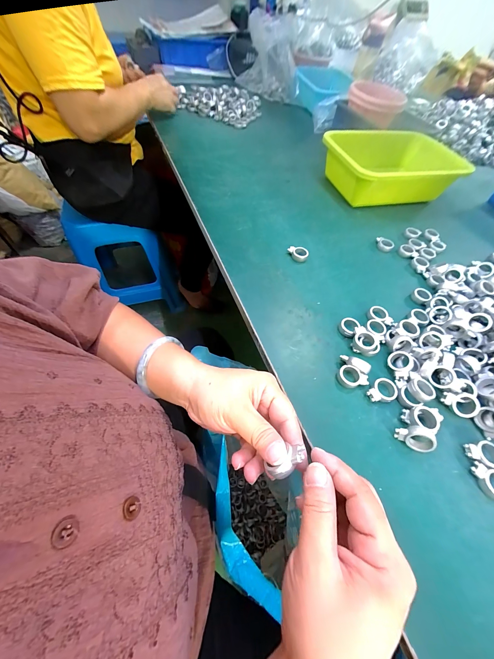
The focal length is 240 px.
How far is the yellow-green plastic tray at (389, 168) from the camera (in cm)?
52.5
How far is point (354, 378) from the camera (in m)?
0.272
